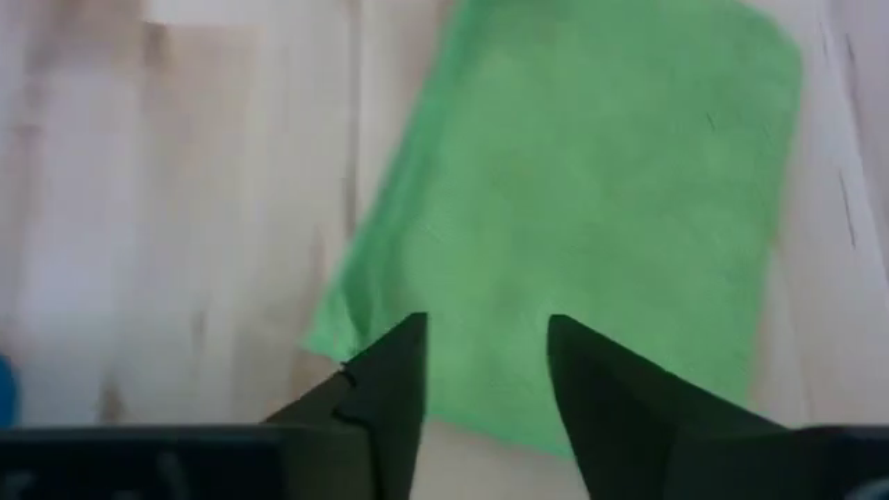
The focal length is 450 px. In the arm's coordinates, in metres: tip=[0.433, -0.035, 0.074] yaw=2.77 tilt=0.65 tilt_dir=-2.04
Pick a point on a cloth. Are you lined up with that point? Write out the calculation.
Cloth: at (578, 200)
Going straight down, the gripper lands at: (463, 353)
Offset right in the picture ≈ 0.046 m
Offset up in the picture ≈ 0.061 m
Picture right, in the arm's axes = (cos(yaw), sin(yaw)) = (cos(2.77), sin(2.77)) = (-0.932, 0.363)
Picture up, in the arm's axes = (-sin(yaw), cos(yaw)) = (-0.363, -0.932)
Move = offset right × picture right + offset up × picture up = 0.046 × (-0.932, 0.363) + 0.061 × (-0.363, -0.932) = (-0.065, -0.040) m
Goal = tip + move = (0.433, -0.035) + (-0.065, -0.040) = (0.368, -0.075) m
Length of the move = √((-0.065)² + (-0.040)²) = 0.076 m
Lined up (within 0.02 m)? 0.076 ≥ 0.02, so no
